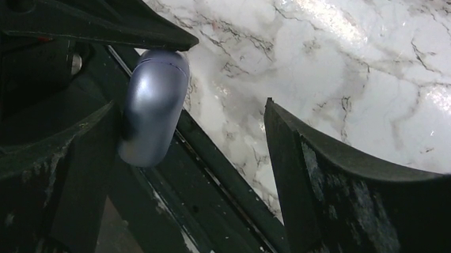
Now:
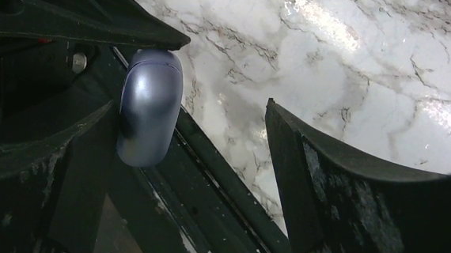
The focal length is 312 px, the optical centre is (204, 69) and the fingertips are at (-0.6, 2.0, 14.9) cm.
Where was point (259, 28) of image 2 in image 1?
[254, 19]
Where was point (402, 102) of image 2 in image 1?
[404, 88]
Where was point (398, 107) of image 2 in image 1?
[400, 93]
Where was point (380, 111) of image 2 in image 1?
[381, 99]
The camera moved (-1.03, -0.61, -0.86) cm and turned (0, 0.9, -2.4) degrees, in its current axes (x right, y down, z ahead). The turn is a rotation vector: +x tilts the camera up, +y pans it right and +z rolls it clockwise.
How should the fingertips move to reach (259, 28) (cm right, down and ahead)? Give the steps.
Same point in image 1: (254, 19)
Lens distortion: small
Corrected for the turn = (254, 19) rotated by (0, -0.9, 2.4) degrees = (251, 21)
Disparity in x = 251 - 259 = -8 px, too small to triangulate
Depth by eye ≈ 33.3 cm
Right of the camera = (x - centre x) · depth / focal length = (259 - 204) · 33.3 / 312 = 5.9 cm
Down from the camera = (y - centre y) · depth / focal length = (28 - 69) · 33.3 / 312 = -4.4 cm
Offset = (right, down, depth) - fingertips = (5.9, -4.4, 33.3) - (-0.6, 2.0, 14.9) = (6.5, -6.4, 18.4) cm
Between the fingers? no
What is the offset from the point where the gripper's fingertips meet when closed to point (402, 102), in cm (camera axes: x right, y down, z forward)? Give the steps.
Same point in image 1: (404, 88)
Lens distortion: small
Corrected for the turn = (404, 88) rotated by (0, -0.9, 2.4) degrees = (396, 96)
Disparity in x = 396 - 402 = -6 px, too small to triangulate
Depth by eye ≈ 27.0 cm
Right of the camera ≈ 17.3 cm
Down from the camera ≈ 2.9 cm
Offset = (right, down, depth) - fingertips = (17.3, 2.9, 27.0) - (-0.6, 2.0, 14.9) = (17.9, 0.9, 12.1) cm
Between the fingers? no
